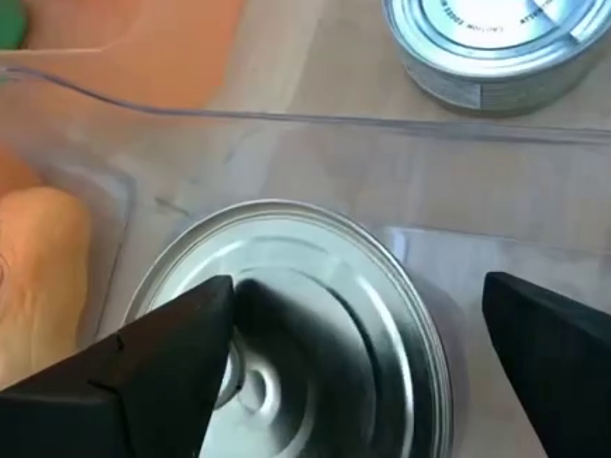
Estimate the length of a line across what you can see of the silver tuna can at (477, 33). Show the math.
Physical size ~ 6.7 cm
Edges: (393, 33), (608, 33)
Apparent size = 608 - 393 = 215 px
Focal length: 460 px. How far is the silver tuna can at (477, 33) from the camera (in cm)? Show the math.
Depth = focal length * physical size / apparent size = 460 * 6.7 / 215 = 14.3 cm
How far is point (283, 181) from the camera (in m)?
0.198
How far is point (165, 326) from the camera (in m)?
0.077
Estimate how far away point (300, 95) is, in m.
0.204
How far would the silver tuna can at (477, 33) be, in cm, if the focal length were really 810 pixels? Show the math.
Depth = focal length * physical size / apparent size = 810 * 6.7 / 215 = 25.2 cm
